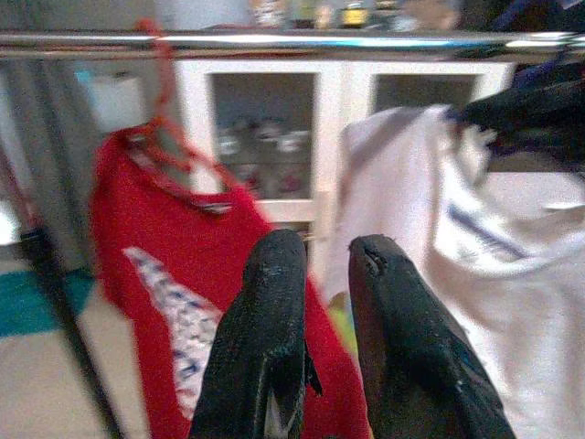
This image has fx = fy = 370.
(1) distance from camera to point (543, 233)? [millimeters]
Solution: 274 mm
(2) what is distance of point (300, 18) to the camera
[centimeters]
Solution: 93.4 cm
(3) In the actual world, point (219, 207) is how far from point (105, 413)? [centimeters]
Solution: 37.2 cm
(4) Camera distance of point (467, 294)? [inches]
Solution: 12.4 in
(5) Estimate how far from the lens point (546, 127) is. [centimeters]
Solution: 24.3 cm
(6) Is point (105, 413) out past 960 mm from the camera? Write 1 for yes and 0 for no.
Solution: 0
